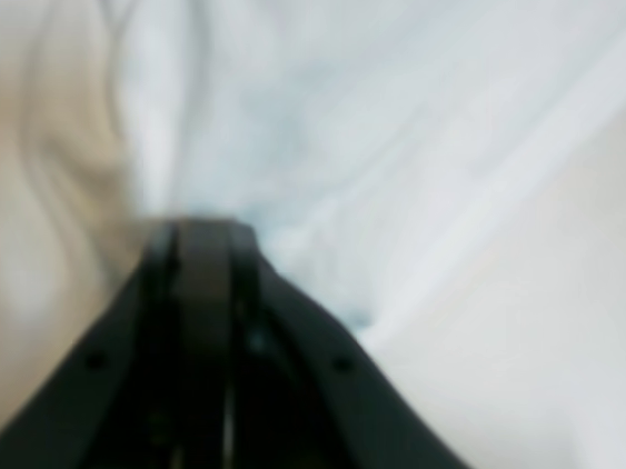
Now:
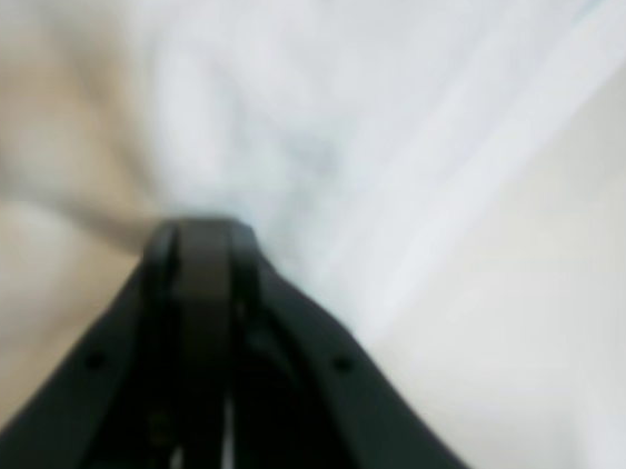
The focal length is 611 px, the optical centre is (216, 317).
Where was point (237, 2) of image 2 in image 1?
out of view
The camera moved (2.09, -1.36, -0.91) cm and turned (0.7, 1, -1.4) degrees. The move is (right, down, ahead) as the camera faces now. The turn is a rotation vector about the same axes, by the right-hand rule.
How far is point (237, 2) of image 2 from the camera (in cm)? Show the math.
Match in image 1: out of view, so can't triangulate
Estimated depth ~ 12.1 cm
